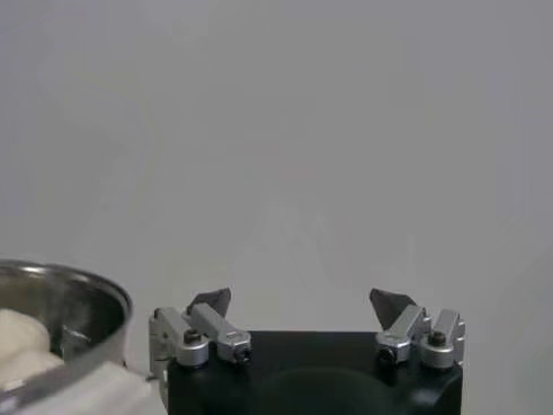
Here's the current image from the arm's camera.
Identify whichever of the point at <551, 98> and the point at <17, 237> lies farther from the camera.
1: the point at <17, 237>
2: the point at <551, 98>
1
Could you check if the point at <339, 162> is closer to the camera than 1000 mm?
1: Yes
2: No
1
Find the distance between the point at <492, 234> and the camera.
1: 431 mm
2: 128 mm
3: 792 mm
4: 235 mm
1
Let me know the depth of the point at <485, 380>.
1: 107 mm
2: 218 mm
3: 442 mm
3
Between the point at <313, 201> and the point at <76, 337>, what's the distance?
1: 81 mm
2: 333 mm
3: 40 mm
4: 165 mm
2
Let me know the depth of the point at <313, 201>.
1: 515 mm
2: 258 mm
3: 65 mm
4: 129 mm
1
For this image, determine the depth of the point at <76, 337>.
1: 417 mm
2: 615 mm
1
